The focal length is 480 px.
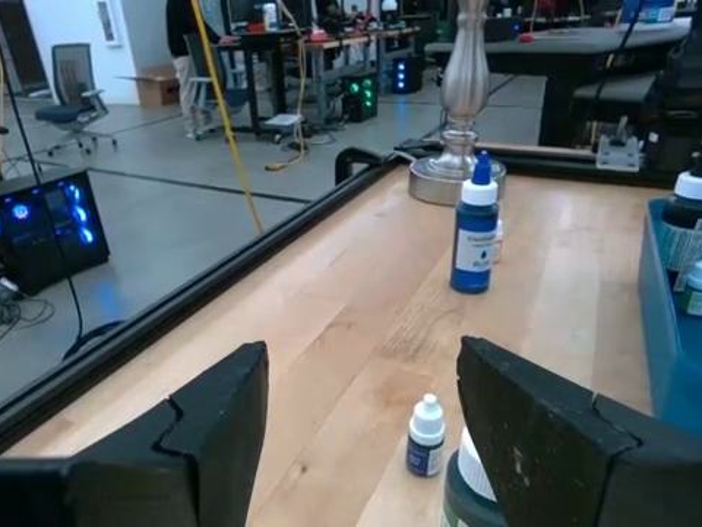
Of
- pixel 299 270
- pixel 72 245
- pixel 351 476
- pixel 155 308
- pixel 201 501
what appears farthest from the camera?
pixel 72 245

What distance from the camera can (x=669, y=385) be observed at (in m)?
0.245

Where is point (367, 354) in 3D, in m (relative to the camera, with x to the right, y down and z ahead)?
(0.011, 0.065, 0.336)

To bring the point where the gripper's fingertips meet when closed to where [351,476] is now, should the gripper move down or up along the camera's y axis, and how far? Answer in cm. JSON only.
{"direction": "down", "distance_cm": 9.0}

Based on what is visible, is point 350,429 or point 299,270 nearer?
point 350,429

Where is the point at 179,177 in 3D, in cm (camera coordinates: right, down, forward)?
(-104.4, -51.9, 280.3)

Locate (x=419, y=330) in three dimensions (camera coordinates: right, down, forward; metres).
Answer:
(0.050, 0.050, 0.361)

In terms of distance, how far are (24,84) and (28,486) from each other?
4.877m

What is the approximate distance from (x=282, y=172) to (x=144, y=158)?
1104 mm

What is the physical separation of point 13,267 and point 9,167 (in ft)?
3.684

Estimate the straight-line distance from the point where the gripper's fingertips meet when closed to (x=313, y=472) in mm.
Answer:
165

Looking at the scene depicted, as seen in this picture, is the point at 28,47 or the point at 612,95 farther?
the point at 28,47

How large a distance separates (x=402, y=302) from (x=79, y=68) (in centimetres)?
374.6

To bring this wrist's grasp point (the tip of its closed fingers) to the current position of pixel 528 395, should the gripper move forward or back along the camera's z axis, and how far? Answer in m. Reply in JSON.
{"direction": "back", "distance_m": 0.033}

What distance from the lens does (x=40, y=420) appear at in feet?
0.901

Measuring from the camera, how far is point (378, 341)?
1.142ft

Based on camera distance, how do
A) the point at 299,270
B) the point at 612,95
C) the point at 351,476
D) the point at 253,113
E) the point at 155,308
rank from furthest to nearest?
1. the point at 253,113
2. the point at 612,95
3. the point at 299,270
4. the point at 155,308
5. the point at 351,476

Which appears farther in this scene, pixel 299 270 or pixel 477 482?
pixel 299 270

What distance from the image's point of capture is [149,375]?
1.021 ft

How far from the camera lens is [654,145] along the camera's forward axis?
631 millimetres

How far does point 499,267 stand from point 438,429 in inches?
9.56

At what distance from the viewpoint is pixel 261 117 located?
3495 millimetres

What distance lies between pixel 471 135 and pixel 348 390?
41.6 centimetres

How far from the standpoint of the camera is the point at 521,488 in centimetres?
8.1

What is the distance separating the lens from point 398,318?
1.233ft

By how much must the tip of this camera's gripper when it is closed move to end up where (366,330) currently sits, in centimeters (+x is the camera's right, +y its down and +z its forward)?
(0.9, 3.0, 25.2)

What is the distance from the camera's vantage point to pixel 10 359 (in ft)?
4.583
